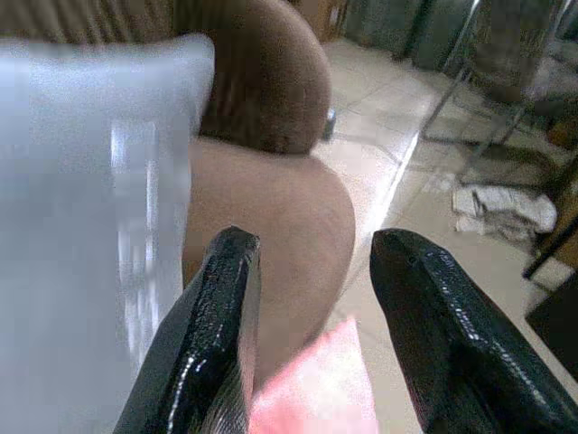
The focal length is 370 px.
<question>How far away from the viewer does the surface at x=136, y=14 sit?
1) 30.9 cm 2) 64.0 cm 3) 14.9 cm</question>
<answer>2)</answer>
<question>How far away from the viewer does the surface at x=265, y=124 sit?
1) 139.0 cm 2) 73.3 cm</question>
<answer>2)</answer>
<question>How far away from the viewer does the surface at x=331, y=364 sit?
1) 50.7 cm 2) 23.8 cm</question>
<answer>1)</answer>
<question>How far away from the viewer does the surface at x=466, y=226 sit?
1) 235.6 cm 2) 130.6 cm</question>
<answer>2)</answer>
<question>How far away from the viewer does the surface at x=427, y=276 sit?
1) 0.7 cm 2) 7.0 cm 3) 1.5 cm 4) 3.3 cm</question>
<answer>2)</answer>
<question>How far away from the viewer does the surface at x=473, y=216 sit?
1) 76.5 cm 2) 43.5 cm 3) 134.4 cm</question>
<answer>3)</answer>
